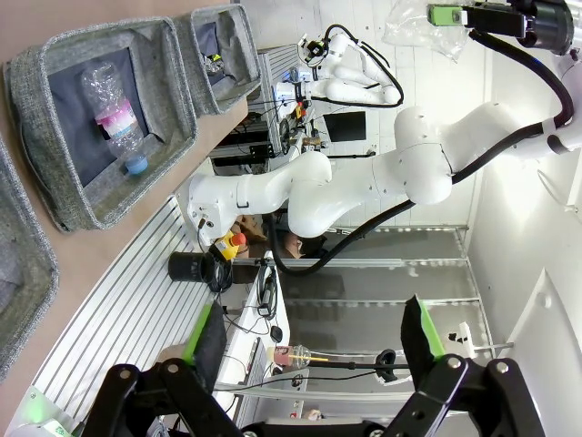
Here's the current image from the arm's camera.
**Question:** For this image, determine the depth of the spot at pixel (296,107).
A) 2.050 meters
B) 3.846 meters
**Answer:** A) 2.050 meters

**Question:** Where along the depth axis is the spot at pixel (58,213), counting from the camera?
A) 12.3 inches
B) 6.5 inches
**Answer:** A) 12.3 inches

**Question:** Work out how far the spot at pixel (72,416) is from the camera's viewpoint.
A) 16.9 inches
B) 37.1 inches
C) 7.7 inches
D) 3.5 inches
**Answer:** A) 16.9 inches

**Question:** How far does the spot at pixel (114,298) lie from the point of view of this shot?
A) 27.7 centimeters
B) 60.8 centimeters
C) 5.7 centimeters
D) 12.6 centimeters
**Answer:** B) 60.8 centimeters

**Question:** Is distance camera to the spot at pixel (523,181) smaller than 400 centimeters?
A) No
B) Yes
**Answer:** B) Yes

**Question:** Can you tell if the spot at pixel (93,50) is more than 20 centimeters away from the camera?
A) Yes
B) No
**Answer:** A) Yes

